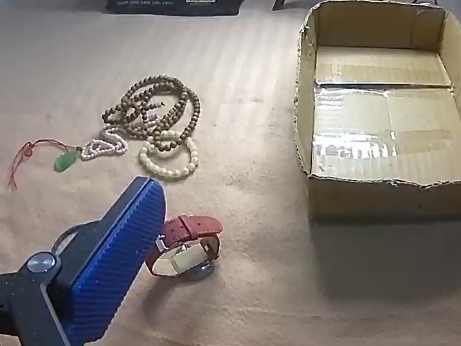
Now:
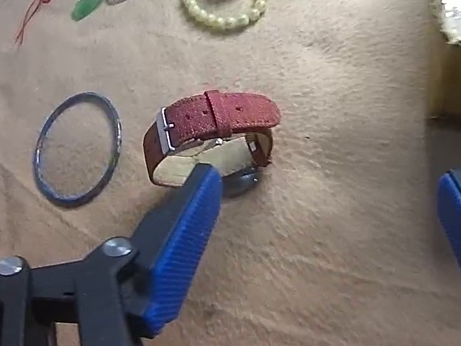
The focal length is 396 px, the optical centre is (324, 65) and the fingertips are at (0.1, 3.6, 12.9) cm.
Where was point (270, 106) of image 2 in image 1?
[216, 221]
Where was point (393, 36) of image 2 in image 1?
[282, 174]
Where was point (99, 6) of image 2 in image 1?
[76, 161]
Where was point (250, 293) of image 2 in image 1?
[220, 334]
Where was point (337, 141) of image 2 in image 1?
[257, 240]
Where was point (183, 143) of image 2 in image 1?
[172, 245]
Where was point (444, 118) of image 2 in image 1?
[319, 219]
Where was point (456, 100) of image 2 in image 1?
[322, 208]
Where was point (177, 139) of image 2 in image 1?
[168, 242]
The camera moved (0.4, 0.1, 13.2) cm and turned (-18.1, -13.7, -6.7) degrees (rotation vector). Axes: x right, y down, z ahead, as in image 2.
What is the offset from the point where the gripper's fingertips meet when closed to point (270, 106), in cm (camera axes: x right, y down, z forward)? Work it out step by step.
Same point in image 1: (216, 221)
Lens distortion: too large to triangulate
Depth by eye ≈ 16.5 cm
Right of the camera = (x - centre x) × depth / focal length = (270 - 324) × 16.5 / 396 = -2.2 cm
Down from the camera = (y - centre y) × depth / focal length = (106 - 65) × 16.5 / 396 = 1.7 cm
From the fingertips = (right, down, depth) - fingertips = (-2.2, 1.7, 16.5) - (0.1, 3.6, 12.9) = (-2.3, -1.9, 3.6) cm
Is that point where the fingertips would close? no
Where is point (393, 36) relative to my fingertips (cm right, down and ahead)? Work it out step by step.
Same point in image 1: (282, 174)
Lens distortion: too large to triangulate
Depth by eye ≈ 22.4 cm
Right of the camera = (x - centre x) × depth / focal length = (393 - 324) × 22.4 / 396 = 3.9 cm
Down from the camera = (y - centre y) × depth / focal length = (36 - 65) × 22.4 / 396 = -1.6 cm
From the fingertips = (right, down, depth) - fingertips = (3.9, -1.6, 22.4) - (0.1, 3.6, 12.9) = (3.8, -5.2, 9.5) cm
Is that point where the fingertips would close? no
